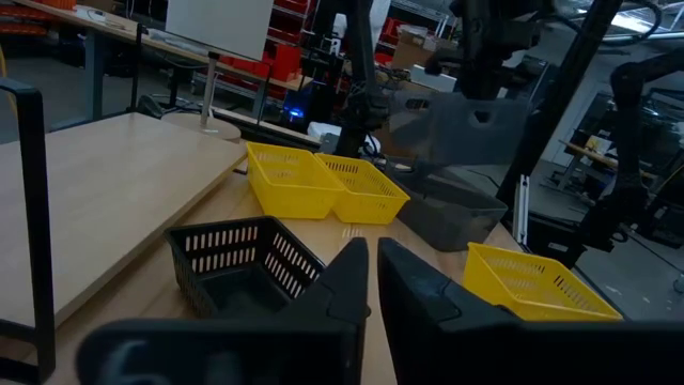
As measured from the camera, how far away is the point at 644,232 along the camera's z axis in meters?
3.54

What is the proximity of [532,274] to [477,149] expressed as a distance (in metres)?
0.20

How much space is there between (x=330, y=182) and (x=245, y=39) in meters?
0.27

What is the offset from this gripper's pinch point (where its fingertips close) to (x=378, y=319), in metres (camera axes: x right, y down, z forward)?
(0.028, 0.118, 0.274)

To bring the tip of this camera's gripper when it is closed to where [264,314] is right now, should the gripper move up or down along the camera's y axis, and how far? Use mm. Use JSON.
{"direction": "down", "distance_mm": 96}

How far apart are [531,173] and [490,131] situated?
28.9 cm

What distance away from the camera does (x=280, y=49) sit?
2.04 metres

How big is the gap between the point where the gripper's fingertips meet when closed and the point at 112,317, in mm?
272

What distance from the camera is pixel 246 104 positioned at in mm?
3414

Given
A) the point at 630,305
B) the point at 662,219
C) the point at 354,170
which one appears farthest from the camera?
the point at 662,219

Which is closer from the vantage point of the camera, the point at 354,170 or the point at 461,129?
the point at 461,129

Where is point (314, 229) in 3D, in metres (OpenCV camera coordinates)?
(-0.044, 0.050, 0.511)

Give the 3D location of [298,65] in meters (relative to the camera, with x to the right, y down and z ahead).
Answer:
(-0.293, -0.828, 2.208)

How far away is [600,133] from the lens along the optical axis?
142.82 inches

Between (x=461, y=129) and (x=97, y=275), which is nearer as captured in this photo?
(x=97, y=275)

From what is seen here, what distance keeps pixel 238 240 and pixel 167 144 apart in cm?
23.9

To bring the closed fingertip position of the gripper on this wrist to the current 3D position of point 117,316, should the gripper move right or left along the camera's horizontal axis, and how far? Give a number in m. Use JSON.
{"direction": "left", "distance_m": 0.196}

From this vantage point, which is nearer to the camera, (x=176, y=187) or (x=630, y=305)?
(x=176, y=187)

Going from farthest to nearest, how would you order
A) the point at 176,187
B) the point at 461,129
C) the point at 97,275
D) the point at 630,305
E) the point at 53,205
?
1. the point at 630,305
2. the point at 461,129
3. the point at 176,187
4. the point at 53,205
5. the point at 97,275

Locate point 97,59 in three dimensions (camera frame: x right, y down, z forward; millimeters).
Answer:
(-1581, -871, 2192)

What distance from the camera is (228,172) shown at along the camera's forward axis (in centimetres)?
50.4

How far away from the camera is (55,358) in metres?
0.22

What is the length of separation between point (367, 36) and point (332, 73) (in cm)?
201.0

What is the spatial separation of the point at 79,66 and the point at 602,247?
4413 mm

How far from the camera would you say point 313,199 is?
50.4 cm

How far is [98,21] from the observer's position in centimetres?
202.0

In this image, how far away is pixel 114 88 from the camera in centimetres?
305.5
